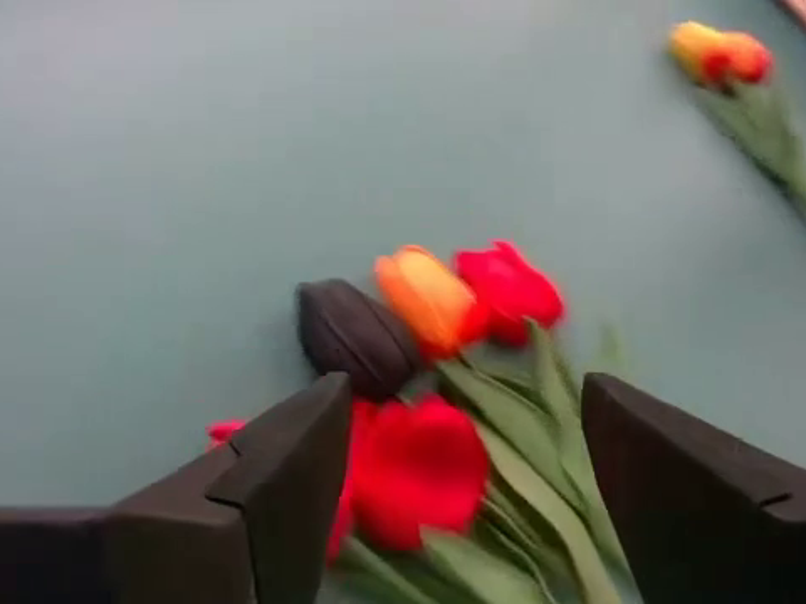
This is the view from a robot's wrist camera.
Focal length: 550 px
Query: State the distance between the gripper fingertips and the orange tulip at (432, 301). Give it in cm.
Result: Approximately 8.1cm
